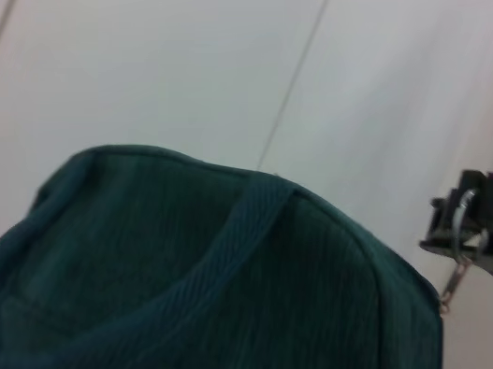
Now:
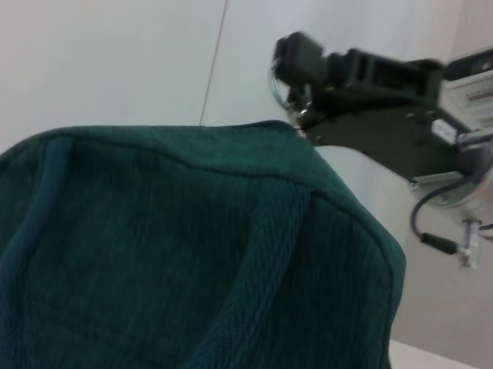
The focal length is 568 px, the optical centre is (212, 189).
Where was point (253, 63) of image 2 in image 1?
[315, 118]
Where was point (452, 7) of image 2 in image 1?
out of view
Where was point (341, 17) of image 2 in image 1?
[405, 83]
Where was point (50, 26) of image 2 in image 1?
[136, 62]
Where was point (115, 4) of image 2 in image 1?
[199, 48]
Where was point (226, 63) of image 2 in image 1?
[290, 115]
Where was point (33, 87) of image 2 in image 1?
[111, 117]
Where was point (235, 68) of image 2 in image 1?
[297, 121]
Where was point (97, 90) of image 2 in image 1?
[168, 127]
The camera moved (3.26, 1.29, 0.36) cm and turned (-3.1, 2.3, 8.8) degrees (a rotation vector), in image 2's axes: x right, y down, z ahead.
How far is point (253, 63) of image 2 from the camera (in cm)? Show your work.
Same point in image 1: (315, 118)
Lens distortion: small
Without the rotation = (315, 118) rotated by (3.1, -2.3, -8.8) degrees = (278, 74)
Shift in x = 278 - 253 = 25 px
Pixels from centre = 278 - 212 = 66 px
Depth = (focal length × move right - pixels from centre × move ahead) / shift = (568 × 3.26 - 66 × 0.36) / 25 = (1851.68 - 23.76) / 25 = 1827.92 / 25 = 73.1 cm
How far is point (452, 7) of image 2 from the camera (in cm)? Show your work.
Same point in image 1: out of view, so can't triangulate
Estimated depth ≈ 136.4 cm
